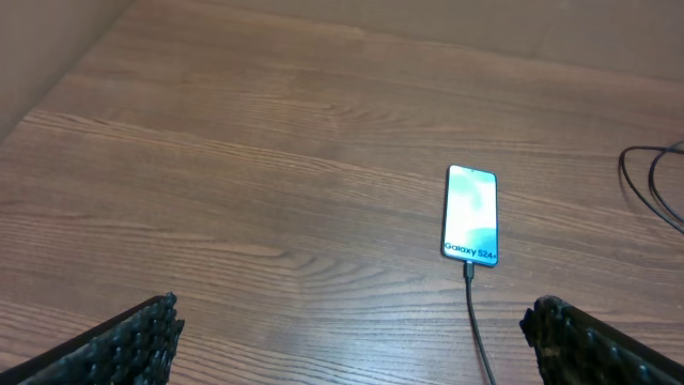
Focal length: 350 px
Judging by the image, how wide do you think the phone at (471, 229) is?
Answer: roughly 76 mm
